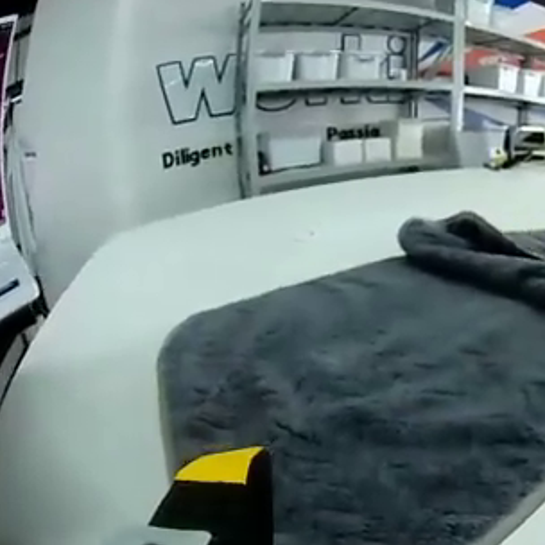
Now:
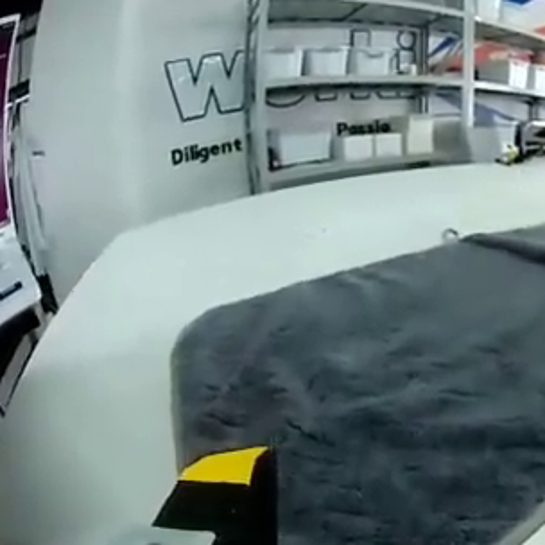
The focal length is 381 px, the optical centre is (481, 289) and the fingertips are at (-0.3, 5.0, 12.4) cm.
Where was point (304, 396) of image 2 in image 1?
[292, 397]
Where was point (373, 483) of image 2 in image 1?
[361, 480]
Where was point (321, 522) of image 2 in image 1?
[311, 520]
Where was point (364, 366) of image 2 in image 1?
[351, 367]
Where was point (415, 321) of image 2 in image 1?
[399, 323]
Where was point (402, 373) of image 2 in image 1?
[388, 374]
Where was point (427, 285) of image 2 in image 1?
[411, 289]
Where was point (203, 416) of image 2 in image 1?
[192, 419]
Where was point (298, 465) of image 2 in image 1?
[287, 464]
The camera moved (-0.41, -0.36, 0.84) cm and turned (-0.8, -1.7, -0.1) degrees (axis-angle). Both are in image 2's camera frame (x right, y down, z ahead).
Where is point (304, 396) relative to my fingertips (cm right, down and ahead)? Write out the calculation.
In image 1: (292, 397)
Lens distortion: too large to triangulate
Depth ≈ 20.9 cm
Right of the camera ≈ -10.9 cm
Down from the camera ≈ 6.6 cm
From the fingertips = (right, down, depth) - fingertips = (-10.9, 6.6, 20.9) - (-0.3, 5.0, 12.4) = (-10.6, 1.6, 8.5) cm
Is that point where the fingertips would close? no
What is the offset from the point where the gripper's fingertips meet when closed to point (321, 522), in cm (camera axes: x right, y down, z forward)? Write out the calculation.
In image 1: (311, 520)
Lens distortion: too large to triangulate
Depth ≈ 13.2 cm
Right of the camera ≈ -7.0 cm
Down from the camera ≈ 10.1 cm
From the fingertips = (right, down, depth) - fingertips = (-7.0, 10.1, 13.2) - (-0.3, 5.0, 12.4) = (-6.7, 5.1, 0.8) cm
Is that point where the fingertips would close? no
